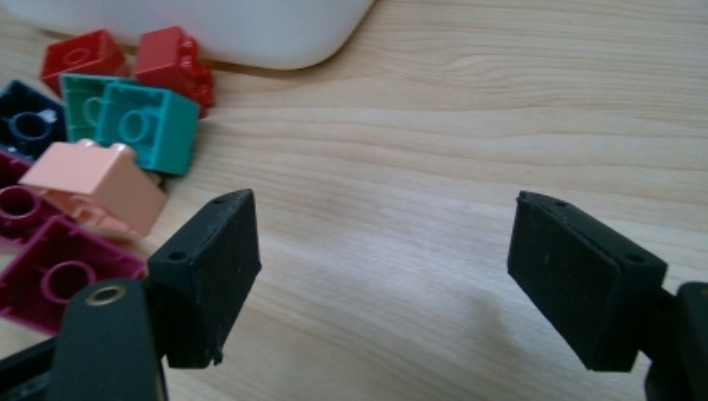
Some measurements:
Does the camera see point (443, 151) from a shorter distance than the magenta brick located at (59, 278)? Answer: no
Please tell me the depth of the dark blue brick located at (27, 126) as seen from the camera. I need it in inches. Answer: 6.6in
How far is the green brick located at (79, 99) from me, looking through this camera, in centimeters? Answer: 16.7cm
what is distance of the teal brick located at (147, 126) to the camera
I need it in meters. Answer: 0.144m
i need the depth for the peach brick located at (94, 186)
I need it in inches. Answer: 4.7in
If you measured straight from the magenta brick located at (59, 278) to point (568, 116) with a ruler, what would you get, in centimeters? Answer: 19.6cm
